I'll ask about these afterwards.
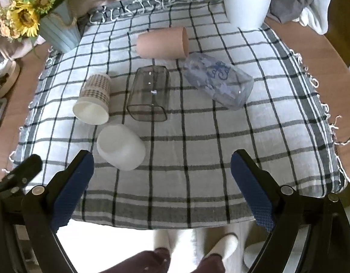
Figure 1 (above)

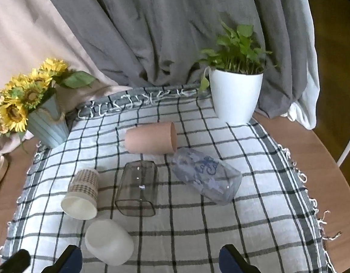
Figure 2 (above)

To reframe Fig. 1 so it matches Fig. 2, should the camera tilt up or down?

up

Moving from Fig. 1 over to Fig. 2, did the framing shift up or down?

up

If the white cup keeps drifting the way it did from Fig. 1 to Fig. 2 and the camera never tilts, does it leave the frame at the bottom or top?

bottom

